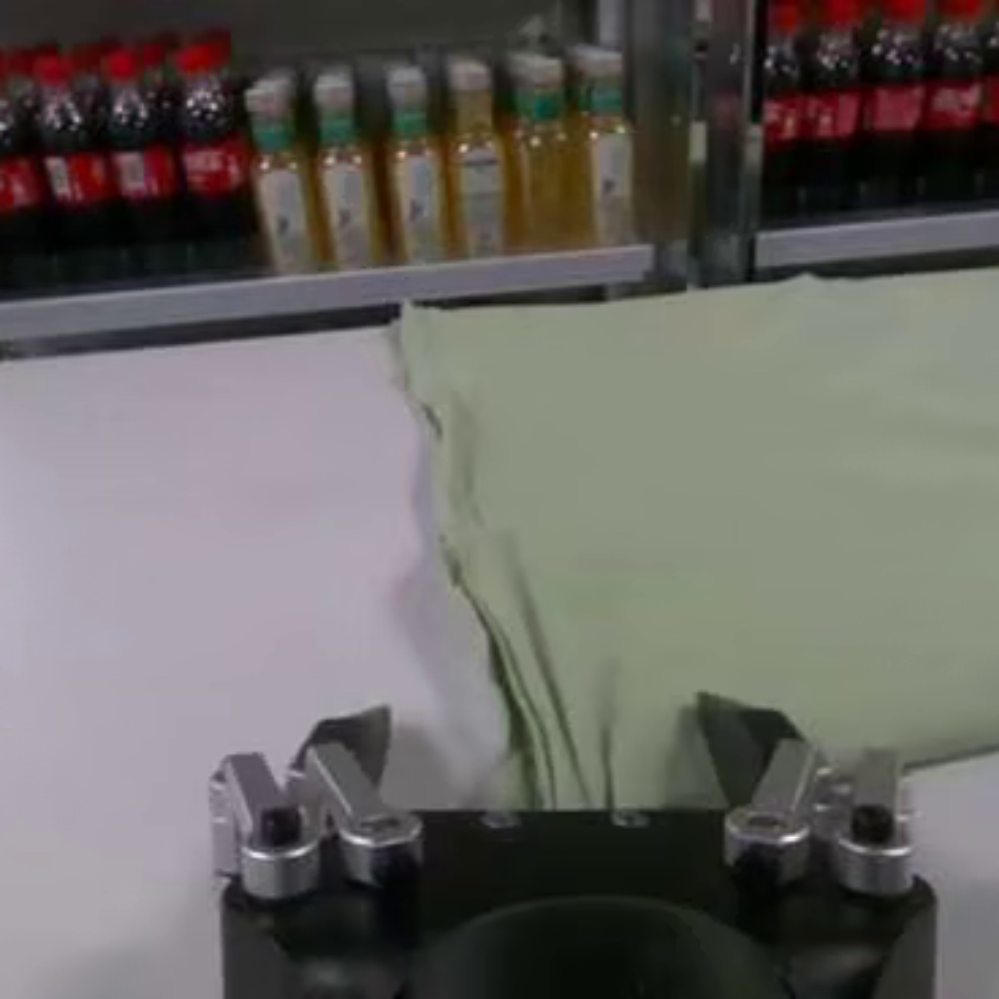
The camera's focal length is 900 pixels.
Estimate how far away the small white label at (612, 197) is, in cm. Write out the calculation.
Real span ≈ 11.7 cm
Opposite edges: (610, 134), (614, 245)
Span in pixels = √((614 − 610)² + (245 − 134)²) = 111 px
Distance = focal length × real span / span in pixels = 900 × 11.7 / 111 = 94.9 cm
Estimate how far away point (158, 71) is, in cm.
93.5
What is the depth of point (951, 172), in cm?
103.6
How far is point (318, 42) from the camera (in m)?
1.212
